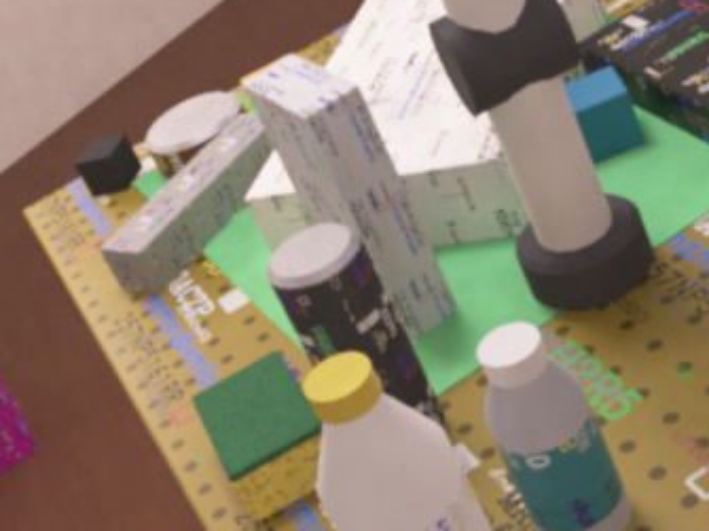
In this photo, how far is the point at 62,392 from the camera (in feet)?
8.692

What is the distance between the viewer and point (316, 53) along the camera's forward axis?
1.336m

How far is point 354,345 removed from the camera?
2.594 feet

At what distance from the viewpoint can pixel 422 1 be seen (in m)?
1.181

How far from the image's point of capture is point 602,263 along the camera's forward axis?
0.862m

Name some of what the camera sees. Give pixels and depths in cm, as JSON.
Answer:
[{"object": "cube", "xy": [604, 115], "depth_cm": 98.8}, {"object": "bottle", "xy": [551, 443], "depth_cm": 69.8}]

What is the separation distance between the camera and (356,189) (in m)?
0.871

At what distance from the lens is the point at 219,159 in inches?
45.16

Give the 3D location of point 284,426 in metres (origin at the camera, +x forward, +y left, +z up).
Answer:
(0.845, 0.039, -0.089)

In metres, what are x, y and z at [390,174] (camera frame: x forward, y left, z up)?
(0.879, -0.021, 0.053)

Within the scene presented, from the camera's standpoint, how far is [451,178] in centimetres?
96.2
